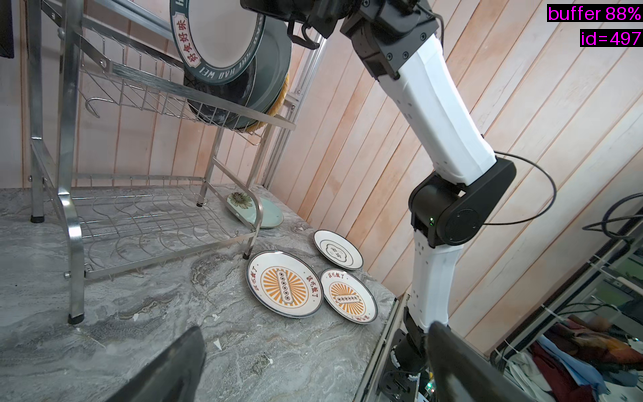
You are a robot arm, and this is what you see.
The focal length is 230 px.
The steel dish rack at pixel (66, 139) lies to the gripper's left.
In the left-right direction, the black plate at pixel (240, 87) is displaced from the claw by 122 millimetres to the left.
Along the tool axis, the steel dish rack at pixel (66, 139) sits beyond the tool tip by 211 millimetres.
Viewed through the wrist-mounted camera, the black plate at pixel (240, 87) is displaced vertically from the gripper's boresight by 86 millimetres up.
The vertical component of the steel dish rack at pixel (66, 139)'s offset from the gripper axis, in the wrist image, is 36 millimetres up.
